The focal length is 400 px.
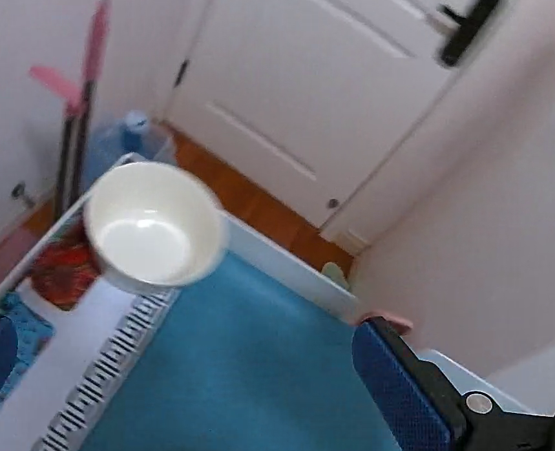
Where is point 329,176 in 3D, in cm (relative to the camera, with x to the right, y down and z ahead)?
(19.2, -17.8, 143.9)

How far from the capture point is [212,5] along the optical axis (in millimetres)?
1124

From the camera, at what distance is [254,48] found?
1192mm

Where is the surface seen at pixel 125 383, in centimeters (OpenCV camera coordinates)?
(-11.3, 12.4, 27.4)

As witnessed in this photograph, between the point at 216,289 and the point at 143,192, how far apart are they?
0.110 meters

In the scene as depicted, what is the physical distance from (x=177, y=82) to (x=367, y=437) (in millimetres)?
1333

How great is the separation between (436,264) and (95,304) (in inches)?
38.28

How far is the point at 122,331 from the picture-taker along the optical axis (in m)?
0.290

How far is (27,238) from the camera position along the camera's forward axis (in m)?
0.986

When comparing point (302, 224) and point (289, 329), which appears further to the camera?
point (302, 224)

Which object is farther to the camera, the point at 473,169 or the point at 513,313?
the point at 473,169

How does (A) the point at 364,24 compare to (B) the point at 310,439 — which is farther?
(A) the point at 364,24

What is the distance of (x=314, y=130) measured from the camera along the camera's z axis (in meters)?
1.331

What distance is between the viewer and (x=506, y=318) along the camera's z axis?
2.247ft

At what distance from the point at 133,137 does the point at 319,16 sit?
65.0 cm

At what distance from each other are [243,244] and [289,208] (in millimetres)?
1244

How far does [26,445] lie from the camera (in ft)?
0.678

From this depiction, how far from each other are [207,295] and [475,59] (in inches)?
42.37

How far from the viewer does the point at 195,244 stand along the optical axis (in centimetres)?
35.2

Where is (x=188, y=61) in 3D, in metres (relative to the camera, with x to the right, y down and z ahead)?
(-0.296, -0.581, 1.294)

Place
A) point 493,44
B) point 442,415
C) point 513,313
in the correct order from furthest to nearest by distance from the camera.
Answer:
point 493,44 > point 513,313 > point 442,415

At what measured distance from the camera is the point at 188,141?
1539mm

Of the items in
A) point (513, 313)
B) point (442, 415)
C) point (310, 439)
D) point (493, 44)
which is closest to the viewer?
point (442, 415)
